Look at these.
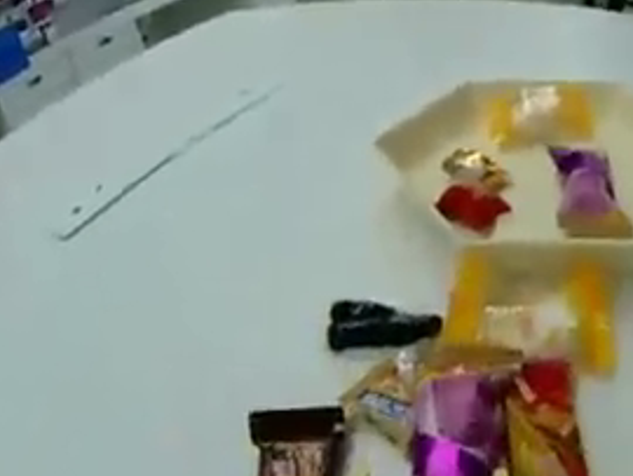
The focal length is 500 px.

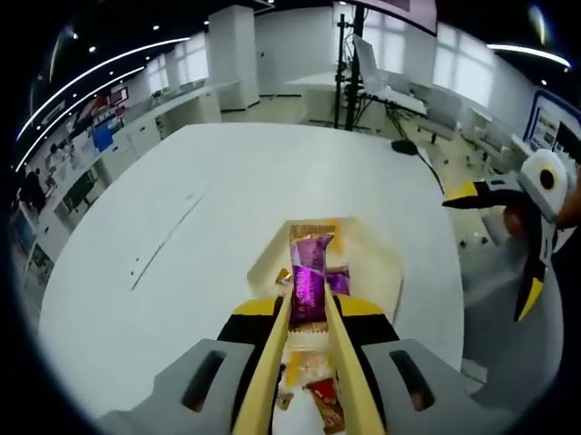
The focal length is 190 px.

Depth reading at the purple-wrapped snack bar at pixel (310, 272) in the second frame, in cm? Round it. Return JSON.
{"result_cm": 14}

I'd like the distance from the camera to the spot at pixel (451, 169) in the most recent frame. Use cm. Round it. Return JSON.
{"result_cm": 186}

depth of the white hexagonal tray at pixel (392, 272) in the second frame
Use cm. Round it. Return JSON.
{"result_cm": 26}

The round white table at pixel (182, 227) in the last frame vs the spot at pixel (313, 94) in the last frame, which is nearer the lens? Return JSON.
{"result": "round white table at pixel (182, 227) in the last frame"}

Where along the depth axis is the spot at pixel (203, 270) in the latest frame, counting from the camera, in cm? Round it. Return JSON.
{"result_cm": 28}

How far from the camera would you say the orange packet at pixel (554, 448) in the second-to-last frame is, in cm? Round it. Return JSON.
{"result_cm": 14}

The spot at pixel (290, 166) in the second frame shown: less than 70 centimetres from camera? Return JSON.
{"result": true}

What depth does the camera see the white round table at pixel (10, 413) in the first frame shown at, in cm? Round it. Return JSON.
{"result_cm": 24}

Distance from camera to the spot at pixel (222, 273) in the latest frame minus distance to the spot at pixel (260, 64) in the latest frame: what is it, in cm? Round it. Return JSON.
{"result_cm": -314}

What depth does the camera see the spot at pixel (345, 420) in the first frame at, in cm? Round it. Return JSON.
{"result_cm": 18}

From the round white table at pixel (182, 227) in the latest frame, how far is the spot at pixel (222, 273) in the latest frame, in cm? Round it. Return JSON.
{"result_cm": 16}

